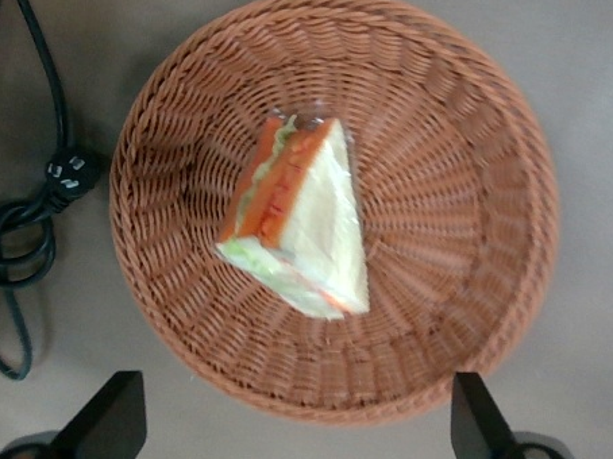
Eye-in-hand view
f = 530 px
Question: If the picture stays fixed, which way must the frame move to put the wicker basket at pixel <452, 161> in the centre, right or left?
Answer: Right.

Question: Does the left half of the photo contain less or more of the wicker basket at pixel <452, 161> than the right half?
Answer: Less.

